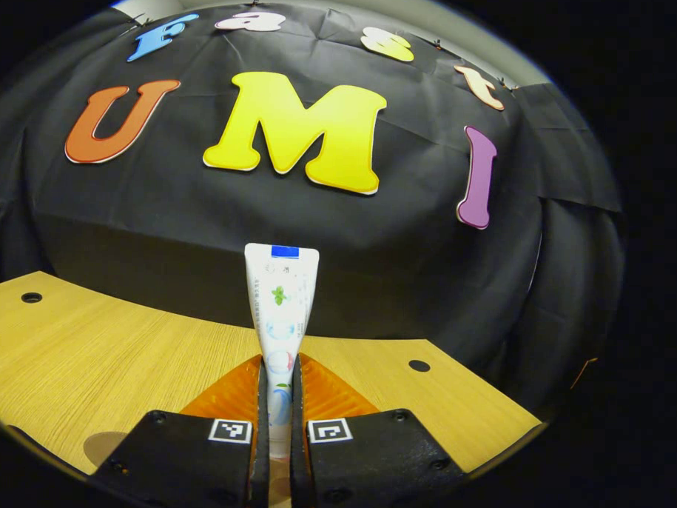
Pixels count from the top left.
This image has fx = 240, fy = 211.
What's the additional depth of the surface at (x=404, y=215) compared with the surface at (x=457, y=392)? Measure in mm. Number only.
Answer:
168
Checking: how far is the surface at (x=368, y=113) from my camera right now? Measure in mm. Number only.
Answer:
432
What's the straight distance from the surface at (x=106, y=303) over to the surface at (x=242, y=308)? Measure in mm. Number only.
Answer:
311
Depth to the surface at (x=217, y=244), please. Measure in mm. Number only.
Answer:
390
